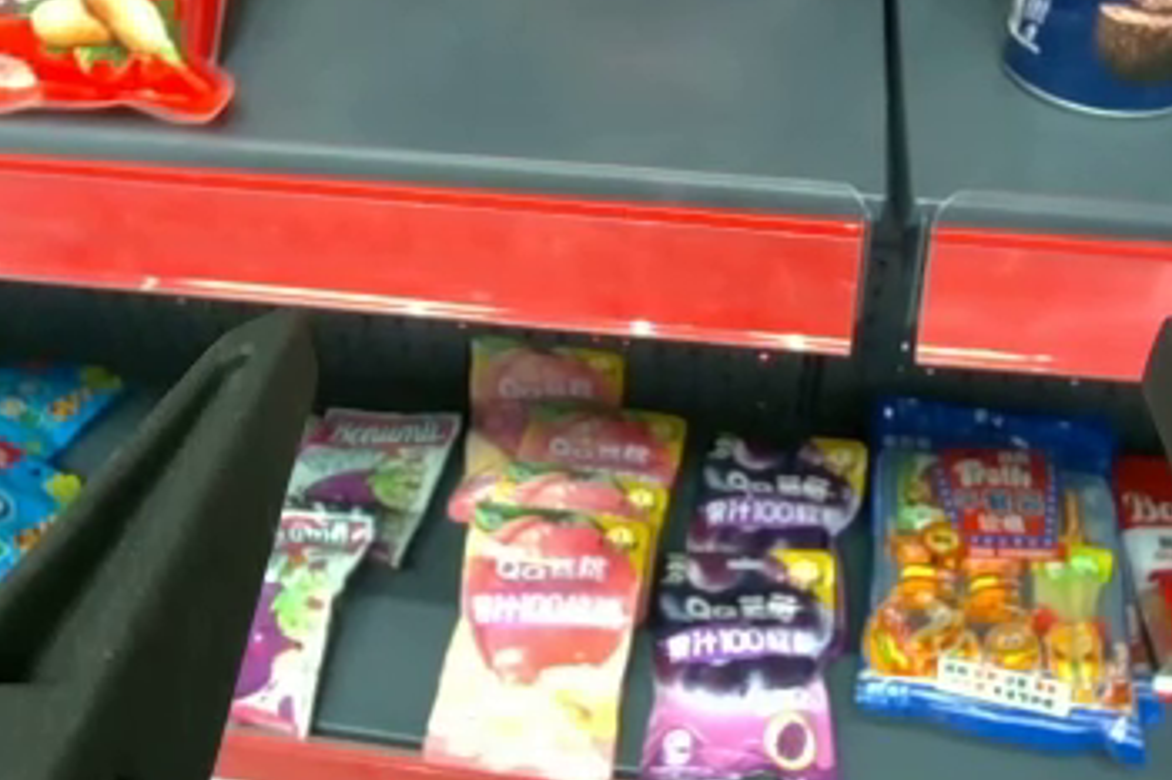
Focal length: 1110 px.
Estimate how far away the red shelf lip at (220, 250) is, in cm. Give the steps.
Physical size ≈ 4.0 cm
Opposite edges: (218, 295), (226, 171)
Size in the image = √((226 − 218)² + (295 − 171)²) = 124 px
Depth = focal length × physical size / size in the image = 1110 × 4.0 / 124 = 35.8 cm
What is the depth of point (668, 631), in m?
0.679
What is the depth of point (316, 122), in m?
0.357
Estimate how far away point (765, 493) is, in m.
0.729
